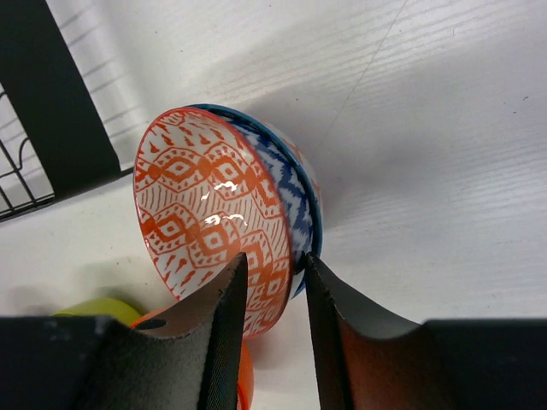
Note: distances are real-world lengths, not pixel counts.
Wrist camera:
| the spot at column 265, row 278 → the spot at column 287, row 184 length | 66 millimetres |
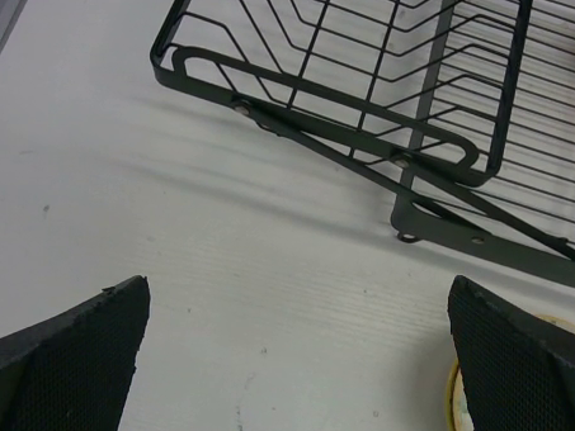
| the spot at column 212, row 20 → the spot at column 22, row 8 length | 165 millimetres |
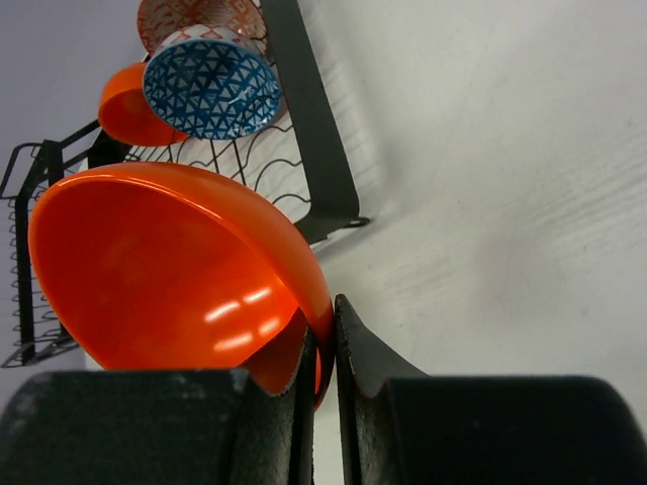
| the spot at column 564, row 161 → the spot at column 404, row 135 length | 112 millimetres |
